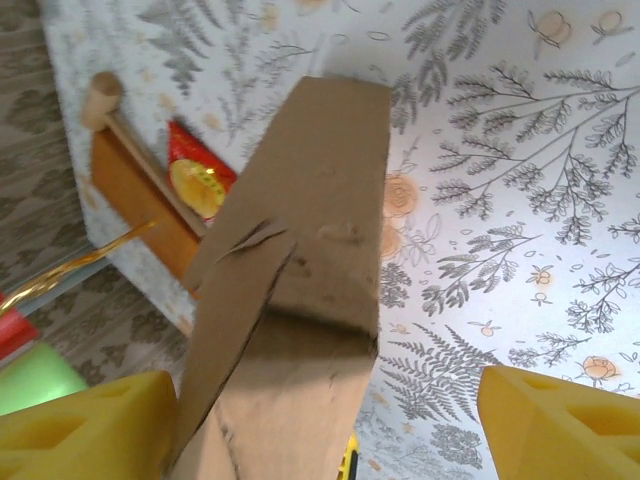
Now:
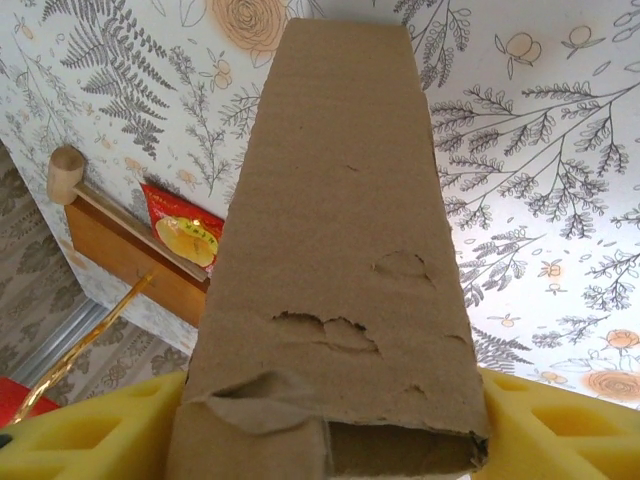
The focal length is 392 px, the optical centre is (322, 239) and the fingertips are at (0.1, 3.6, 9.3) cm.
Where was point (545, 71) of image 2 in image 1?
[570, 55]
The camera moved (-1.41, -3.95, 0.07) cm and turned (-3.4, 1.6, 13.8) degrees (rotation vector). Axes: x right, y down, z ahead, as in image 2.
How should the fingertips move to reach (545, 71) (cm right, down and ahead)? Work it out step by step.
Match in image 1: (570, 55)
Lens distortion: small
Corrected for the turn = (570, 55) rotated by (3.4, -1.6, -13.8) degrees = (509, -25)
Disparity in y = -25 - 71 = -96 px
Pixels from centre = -25 - 239 = -264 px
Depth = (focal length * move down - pixels from centre * move ahead) / disparity = (392 * (-3.95) - (-264) * 0.07) / (-96) = (-1548.4 - (-18.48)) / (-96) = -1529.92 / (-96) = 15.9 cm
Right of the camera ≈ 9.2 cm
Down from the camera ≈ -6.9 cm
From the fingertips = (right, down, depth) - fingertips = (9.2, -6.9, 15.9) - (0.1, 3.6, 9.3) = (9.1, -10.5, 6.6) cm
Would the fingertips close on that exact spot? no
